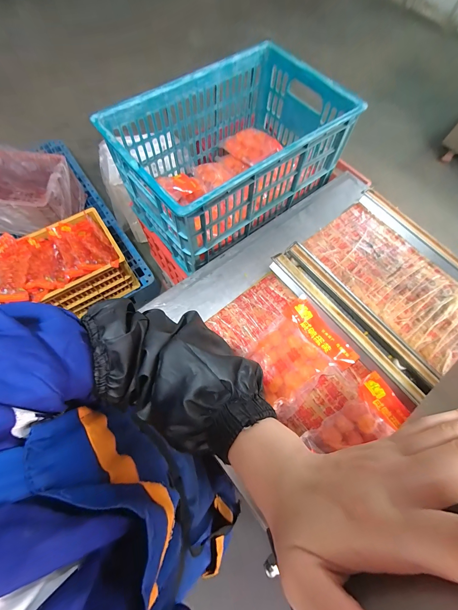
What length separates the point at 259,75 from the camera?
0.642m

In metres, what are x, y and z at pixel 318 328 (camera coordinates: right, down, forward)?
(0.166, 0.044, 0.481)

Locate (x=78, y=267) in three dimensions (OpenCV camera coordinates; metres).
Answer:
(-0.576, -0.144, 0.990)

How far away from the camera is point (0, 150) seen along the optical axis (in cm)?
126.1

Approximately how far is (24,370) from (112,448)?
0.120 meters

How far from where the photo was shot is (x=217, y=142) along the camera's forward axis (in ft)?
2.384

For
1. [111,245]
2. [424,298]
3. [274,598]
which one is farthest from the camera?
[111,245]

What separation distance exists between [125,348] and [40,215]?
130.8 centimetres

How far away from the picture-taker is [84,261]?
0.987 m

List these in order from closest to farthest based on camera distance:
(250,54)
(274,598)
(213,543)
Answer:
(213,543), (250,54), (274,598)

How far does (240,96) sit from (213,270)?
1.564ft

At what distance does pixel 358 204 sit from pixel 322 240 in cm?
13.8

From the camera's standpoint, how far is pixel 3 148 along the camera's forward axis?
130.1cm

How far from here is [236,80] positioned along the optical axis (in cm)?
62.4

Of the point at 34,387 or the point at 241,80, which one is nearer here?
the point at 34,387

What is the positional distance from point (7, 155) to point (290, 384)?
1720 millimetres

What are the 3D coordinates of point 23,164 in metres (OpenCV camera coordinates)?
(-0.981, -0.670, 1.236)

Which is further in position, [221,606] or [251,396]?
[221,606]

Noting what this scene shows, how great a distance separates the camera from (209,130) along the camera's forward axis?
2.245ft

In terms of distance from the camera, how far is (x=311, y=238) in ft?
1.883

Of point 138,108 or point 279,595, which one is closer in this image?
point 138,108

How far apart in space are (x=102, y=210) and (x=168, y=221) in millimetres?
1167

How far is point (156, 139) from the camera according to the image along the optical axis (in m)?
0.626
